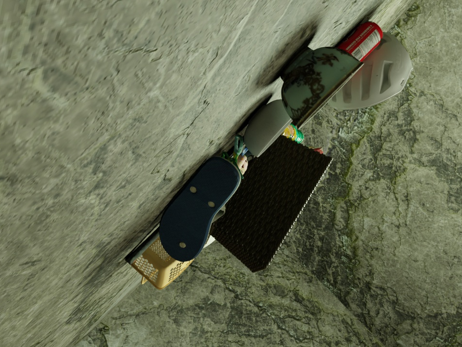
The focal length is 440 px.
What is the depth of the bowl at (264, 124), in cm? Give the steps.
Edge pixels: (284, 106), (246, 146)
True size ≈ 11.7 cm
Size in the image = √((284 − 246)² + (146 − 106)²) = 55 px
Distance from the camera = focal length × true size ÷ size in the image = 440 × 11.7 ÷ 55 = 93.6 cm
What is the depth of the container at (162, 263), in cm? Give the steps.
Edge pixels: (131, 265), (193, 260)
True size ≈ 17.6 cm
Size in the image = √((193 − 131)² + (265 − 260)²) = 62 px
Distance from the camera = focal length × true size ÷ size in the image = 440 × 17.6 ÷ 62 = 124.9 cm
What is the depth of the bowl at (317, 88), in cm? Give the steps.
Edge pixels: (355, 58), (292, 123)
True size ≈ 16.2 cm
Size in the image = √((355 − 292)² + (123 − 58)²) = 91 px
Distance from the camera = focal length × true size ÷ size in the image = 440 × 16.2 ÷ 91 = 78.3 cm
